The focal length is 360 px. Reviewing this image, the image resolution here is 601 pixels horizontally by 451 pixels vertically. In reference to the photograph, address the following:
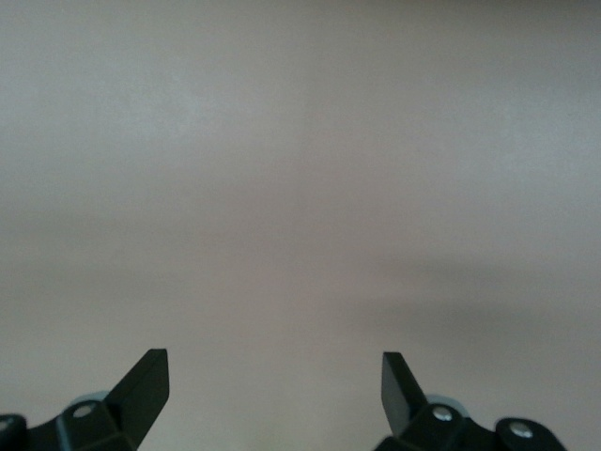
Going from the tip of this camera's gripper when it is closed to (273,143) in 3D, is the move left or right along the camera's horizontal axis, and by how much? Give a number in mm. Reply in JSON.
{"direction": "left", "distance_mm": 32}

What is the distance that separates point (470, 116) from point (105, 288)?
0.622 metres

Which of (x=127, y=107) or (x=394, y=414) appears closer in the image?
(x=394, y=414)

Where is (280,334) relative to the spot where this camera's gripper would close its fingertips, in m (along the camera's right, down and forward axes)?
(-0.026, 0.115, 0.423)

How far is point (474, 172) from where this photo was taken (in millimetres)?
535

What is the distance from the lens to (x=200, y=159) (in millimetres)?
547

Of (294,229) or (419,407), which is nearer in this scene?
(419,407)

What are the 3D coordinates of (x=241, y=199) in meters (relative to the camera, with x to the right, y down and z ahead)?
(-0.093, -0.042, 0.554)

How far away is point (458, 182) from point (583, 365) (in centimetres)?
36.1

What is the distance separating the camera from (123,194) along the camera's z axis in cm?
56.0

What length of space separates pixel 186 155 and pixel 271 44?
0.668 ft

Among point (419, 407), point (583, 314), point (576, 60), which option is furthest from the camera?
point (583, 314)

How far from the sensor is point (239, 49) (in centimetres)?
51.9

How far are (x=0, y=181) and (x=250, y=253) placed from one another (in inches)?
16.01

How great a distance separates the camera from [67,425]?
0.100 m

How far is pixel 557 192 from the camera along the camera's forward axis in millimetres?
535

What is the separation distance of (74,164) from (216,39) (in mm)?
288

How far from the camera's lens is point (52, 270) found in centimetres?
58.3

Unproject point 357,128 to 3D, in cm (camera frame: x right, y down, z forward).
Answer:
(8.0, -14.4, 53.1)

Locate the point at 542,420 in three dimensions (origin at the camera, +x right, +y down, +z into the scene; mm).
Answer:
(392, 317, 589)

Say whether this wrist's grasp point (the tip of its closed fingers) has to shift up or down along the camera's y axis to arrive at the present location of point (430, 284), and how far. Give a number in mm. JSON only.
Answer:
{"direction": "down", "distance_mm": 29}

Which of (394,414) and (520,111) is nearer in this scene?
(394,414)

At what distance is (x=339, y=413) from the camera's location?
0.604m

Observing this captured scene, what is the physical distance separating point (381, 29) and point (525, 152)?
274mm

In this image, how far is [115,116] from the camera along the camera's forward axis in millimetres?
541

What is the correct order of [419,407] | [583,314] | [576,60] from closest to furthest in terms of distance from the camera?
[419,407] → [576,60] → [583,314]

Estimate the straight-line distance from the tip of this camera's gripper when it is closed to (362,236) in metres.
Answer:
0.408
